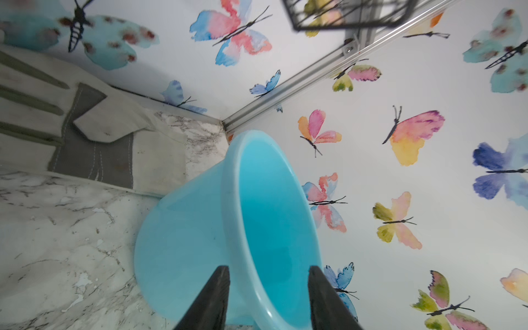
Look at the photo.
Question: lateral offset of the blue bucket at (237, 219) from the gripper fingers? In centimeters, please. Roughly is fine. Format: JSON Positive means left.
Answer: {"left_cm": 2}

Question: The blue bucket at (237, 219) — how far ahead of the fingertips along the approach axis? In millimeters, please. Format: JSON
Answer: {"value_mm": 40}

